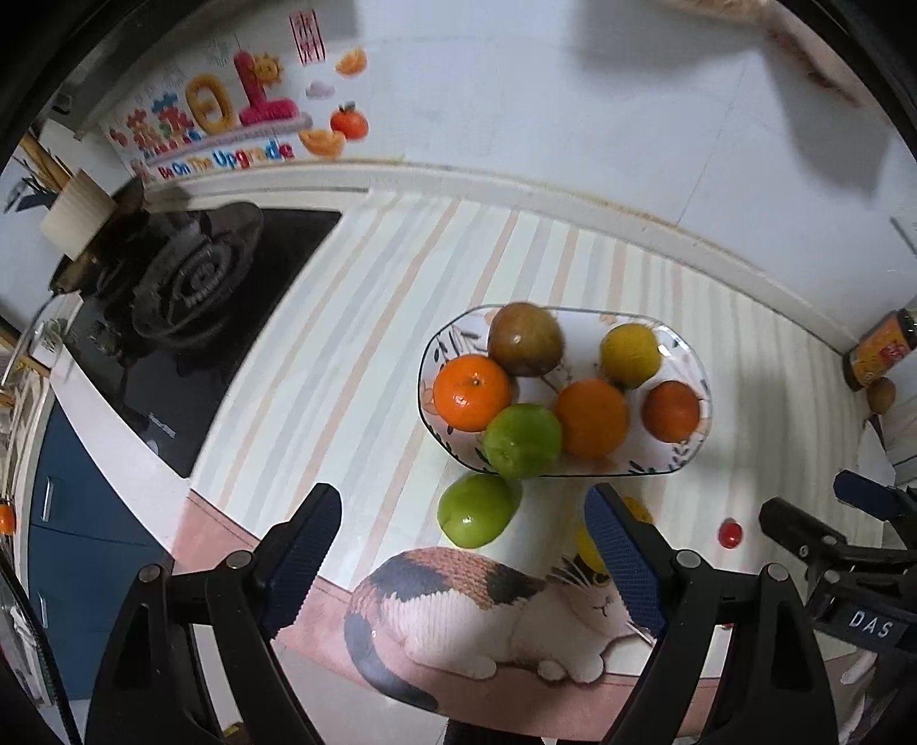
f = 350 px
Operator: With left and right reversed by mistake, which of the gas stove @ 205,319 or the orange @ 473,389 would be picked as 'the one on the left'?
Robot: the orange
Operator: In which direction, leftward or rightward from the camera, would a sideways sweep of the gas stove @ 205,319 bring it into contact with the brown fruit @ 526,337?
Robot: rightward
